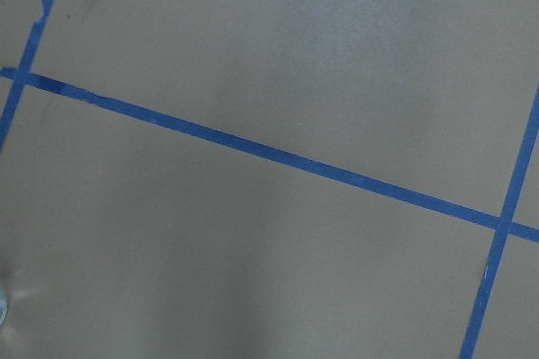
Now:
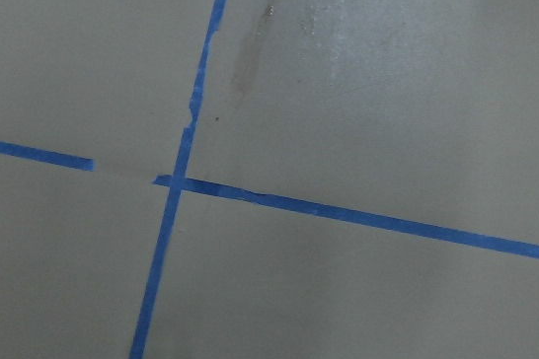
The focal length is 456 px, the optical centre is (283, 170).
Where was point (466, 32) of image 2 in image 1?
out of view
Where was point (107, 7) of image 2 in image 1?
out of view
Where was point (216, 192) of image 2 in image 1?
[59, 90]
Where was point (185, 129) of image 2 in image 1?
[35, 23]
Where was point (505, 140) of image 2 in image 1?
[349, 71]
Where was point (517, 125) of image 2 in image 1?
[363, 58]
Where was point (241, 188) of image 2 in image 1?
[84, 89]
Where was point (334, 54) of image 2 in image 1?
out of view
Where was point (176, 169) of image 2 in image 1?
[21, 62]
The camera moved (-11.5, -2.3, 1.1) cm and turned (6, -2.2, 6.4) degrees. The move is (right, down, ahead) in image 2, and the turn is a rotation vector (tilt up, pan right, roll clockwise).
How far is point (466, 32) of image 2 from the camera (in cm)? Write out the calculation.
Match in image 1: out of view, so can't triangulate
Depth: about 37.5 cm
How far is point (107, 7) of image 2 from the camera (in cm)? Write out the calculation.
Match in image 1: out of view, so can't triangulate
Depth: about 39.4 cm
